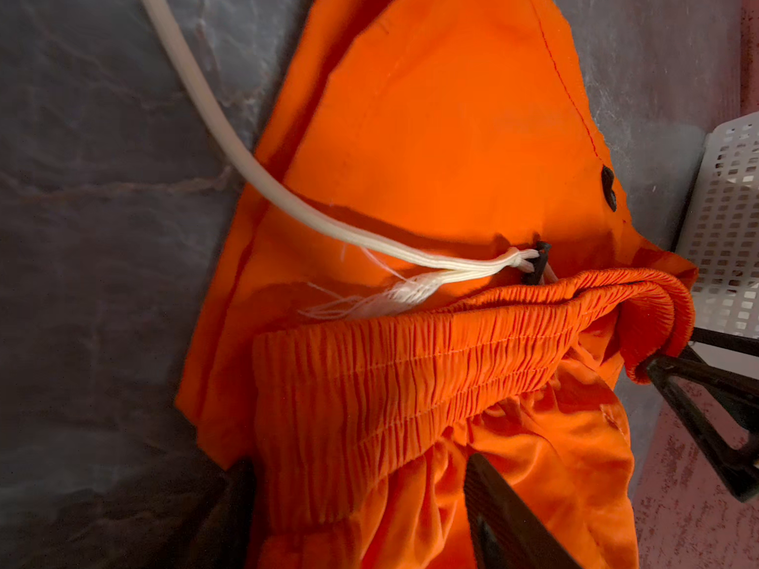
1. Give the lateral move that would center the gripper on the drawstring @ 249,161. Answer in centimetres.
2.6 centimetres left
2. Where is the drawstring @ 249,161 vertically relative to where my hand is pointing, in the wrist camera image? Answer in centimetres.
7.6 centimetres up
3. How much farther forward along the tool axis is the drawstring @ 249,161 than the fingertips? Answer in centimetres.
roughly 2.4 centimetres
